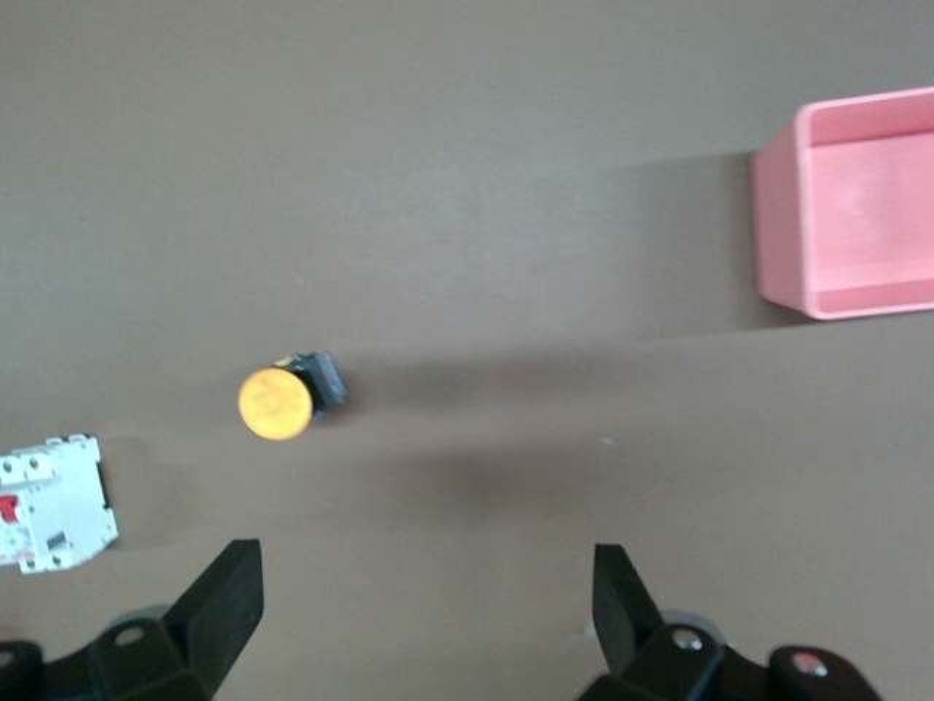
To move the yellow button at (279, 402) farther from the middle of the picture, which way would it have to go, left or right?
left
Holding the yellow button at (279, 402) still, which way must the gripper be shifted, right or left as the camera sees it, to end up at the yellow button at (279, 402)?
left
